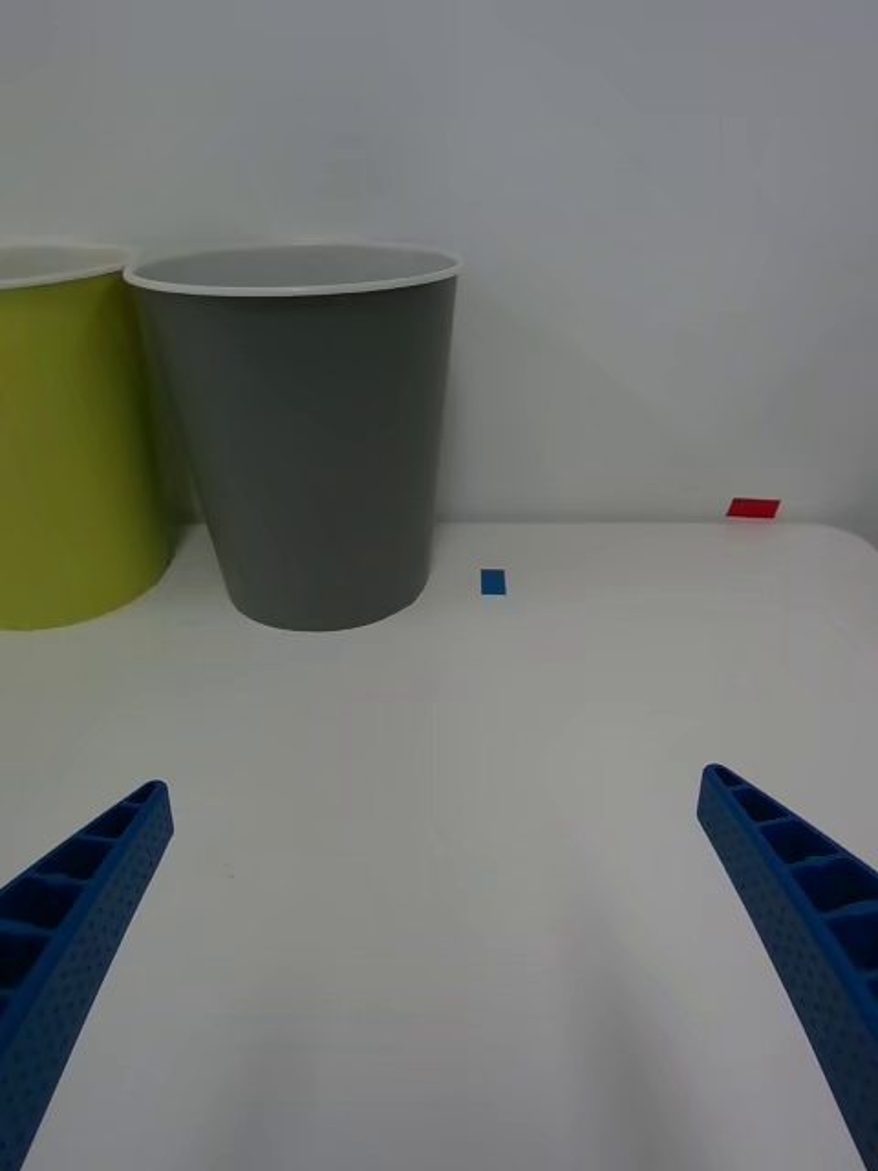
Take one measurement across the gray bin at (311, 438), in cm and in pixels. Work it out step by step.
Physical size ≈ 28.7 cm
Edges: (291, 246), (291, 630)
Size in the image = 630 - 246 = 384 px
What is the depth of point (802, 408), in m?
0.56
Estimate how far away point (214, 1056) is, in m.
0.28
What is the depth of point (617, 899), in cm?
31.4
